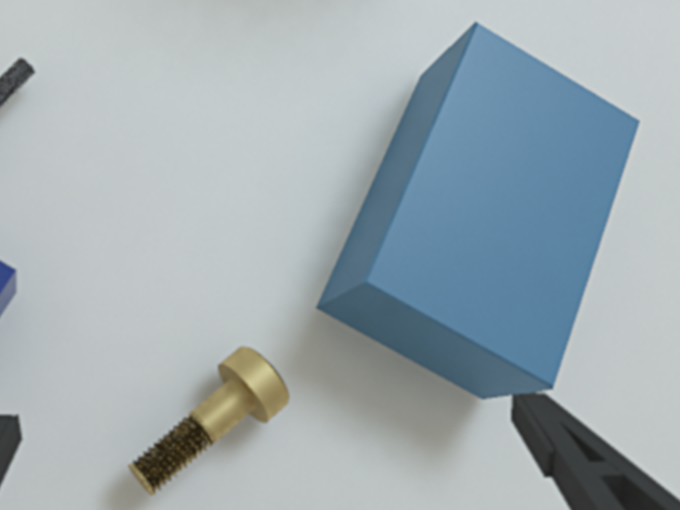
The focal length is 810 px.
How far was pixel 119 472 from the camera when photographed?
19.4 centimetres

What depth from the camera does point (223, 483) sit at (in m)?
0.20

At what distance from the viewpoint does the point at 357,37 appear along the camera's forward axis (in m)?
0.25

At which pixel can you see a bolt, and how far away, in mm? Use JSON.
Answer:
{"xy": [215, 416], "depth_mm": 192}

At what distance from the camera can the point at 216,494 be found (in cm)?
20.2

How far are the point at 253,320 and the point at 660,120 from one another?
16.1 centimetres

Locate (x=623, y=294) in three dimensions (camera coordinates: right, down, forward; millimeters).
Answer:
(86, 12, 264)

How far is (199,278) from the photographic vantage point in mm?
214

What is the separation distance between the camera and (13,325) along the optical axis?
193 mm

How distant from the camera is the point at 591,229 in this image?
223mm

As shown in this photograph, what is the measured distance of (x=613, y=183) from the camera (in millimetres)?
230

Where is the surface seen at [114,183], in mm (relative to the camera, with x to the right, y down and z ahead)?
(-61, -20, 212)

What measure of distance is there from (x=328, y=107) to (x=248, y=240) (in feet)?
0.16
